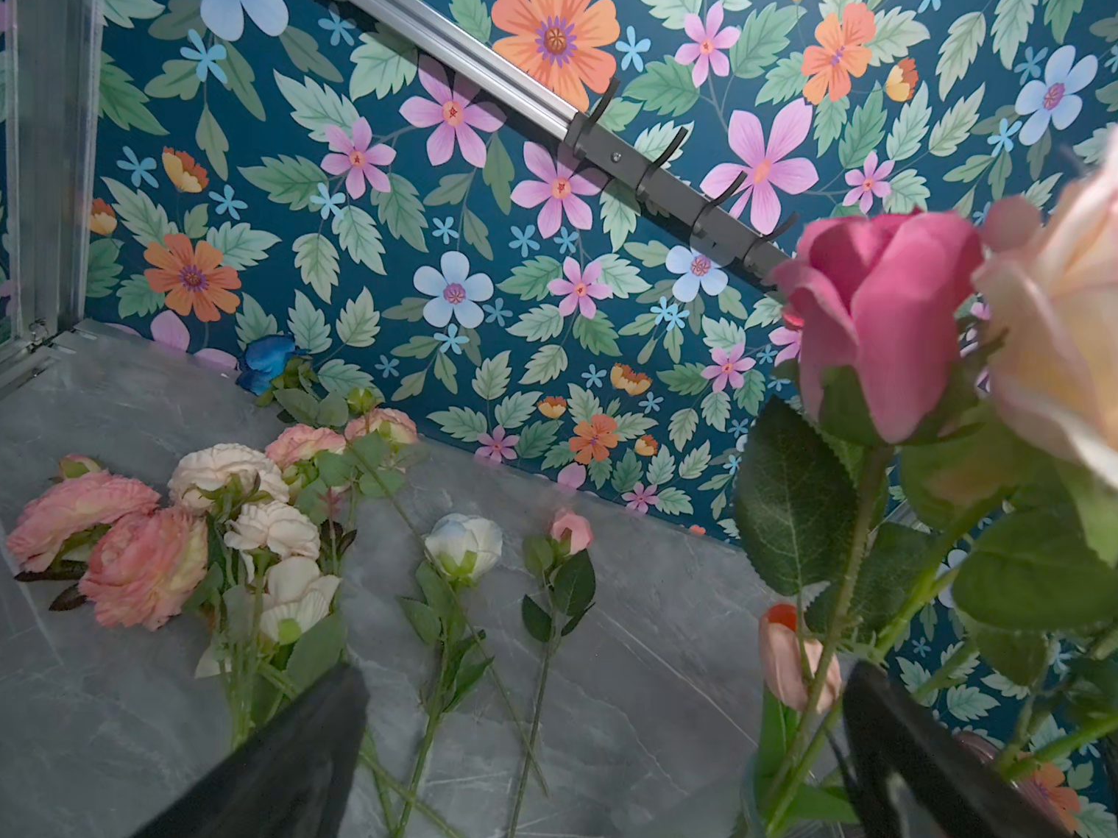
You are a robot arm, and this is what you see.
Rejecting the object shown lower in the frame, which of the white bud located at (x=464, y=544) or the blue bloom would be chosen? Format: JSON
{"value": "the blue bloom"}

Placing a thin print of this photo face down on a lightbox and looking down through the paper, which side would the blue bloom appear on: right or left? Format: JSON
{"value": "right"}

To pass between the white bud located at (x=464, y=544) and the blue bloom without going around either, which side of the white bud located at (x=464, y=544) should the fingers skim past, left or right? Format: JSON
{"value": "left"}

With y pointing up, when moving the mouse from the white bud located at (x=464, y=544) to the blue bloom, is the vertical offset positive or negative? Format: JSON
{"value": "positive"}

